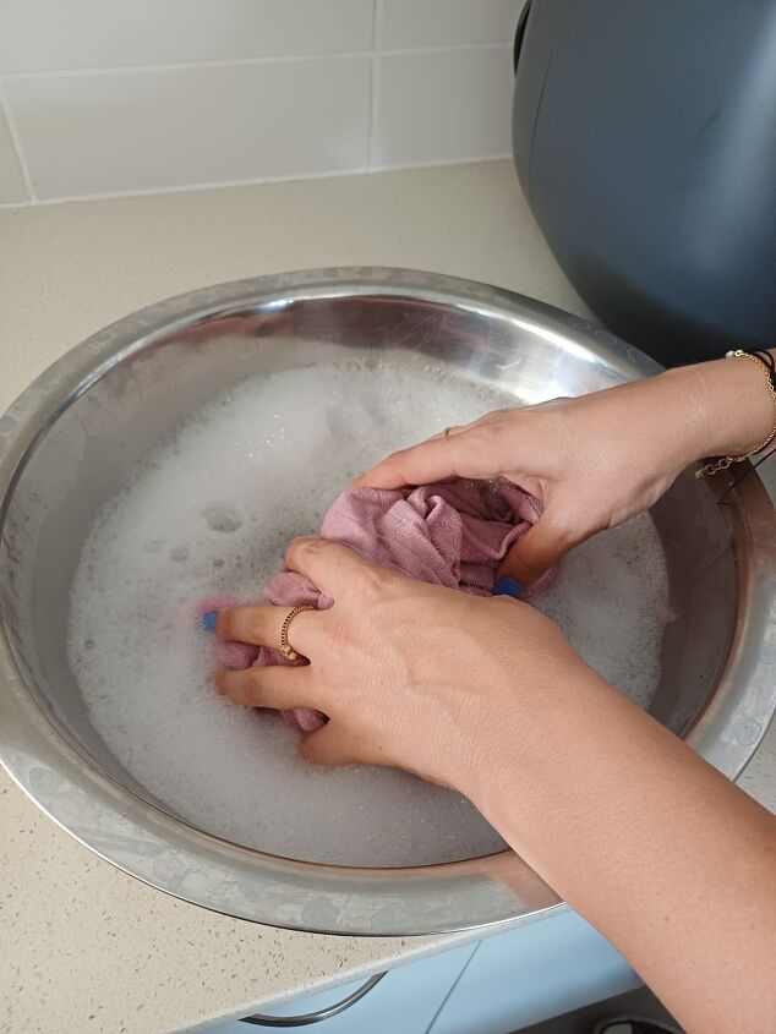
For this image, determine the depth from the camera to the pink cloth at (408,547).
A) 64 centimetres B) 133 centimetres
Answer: A) 64 centimetres
